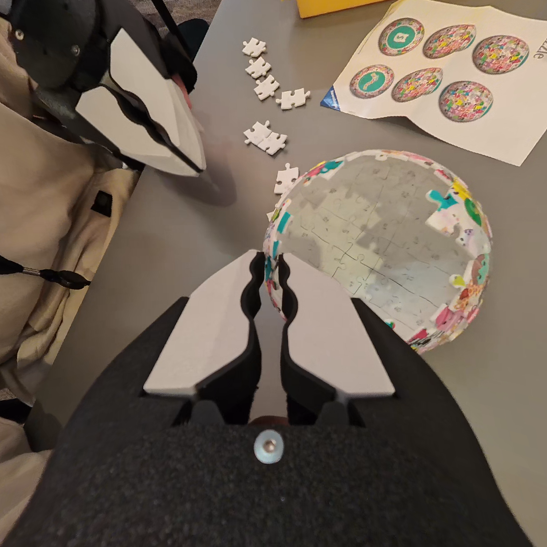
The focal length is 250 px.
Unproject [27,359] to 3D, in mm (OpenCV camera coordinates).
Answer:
(-347, 121, 346)

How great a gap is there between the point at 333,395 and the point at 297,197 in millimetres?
100

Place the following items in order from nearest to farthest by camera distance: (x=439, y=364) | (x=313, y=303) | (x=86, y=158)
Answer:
(x=313, y=303), (x=439, y=364), (x=86, y=158)

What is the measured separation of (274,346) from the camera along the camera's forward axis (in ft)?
0.769

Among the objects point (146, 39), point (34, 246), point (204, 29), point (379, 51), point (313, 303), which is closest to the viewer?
point (313, 303)

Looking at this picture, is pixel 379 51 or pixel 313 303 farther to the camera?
pixel 379 51

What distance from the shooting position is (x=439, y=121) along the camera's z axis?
0.786 feet

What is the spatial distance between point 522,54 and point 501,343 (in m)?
0.271

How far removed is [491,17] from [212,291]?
0.390 m

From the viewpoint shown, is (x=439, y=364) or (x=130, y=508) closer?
(x=130, y=508)

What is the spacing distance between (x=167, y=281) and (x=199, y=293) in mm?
218

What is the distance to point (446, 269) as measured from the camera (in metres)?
0.105

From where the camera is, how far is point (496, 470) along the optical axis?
0.548 feet

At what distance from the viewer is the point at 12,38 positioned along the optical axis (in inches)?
6.55

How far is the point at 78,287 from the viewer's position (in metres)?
0.333

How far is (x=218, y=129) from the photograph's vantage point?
0.332 m

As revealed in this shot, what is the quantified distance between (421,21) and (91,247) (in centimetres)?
50.3

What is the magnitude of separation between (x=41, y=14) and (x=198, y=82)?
24.4 cm

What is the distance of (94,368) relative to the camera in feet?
0.950

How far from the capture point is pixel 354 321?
8.4 cm

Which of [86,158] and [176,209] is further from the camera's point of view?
[86,158]

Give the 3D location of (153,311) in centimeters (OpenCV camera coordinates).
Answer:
(-14.0, 4.4, 28.6)

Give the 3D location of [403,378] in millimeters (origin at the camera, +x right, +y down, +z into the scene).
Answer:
(35, 28, 66)
